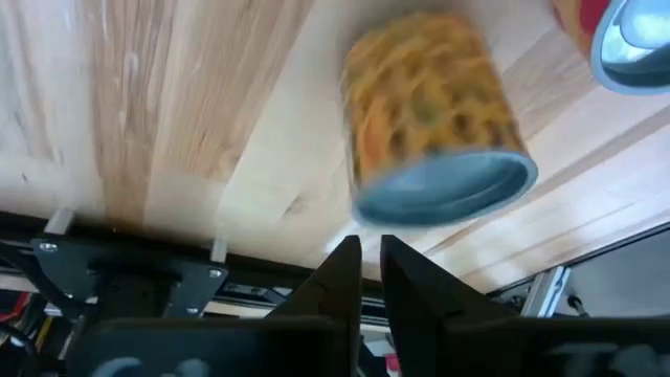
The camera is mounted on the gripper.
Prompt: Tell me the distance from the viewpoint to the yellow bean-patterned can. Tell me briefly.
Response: Approximately 0.109 m.

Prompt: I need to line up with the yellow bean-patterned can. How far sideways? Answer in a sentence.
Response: It comes to 0.018 m right.

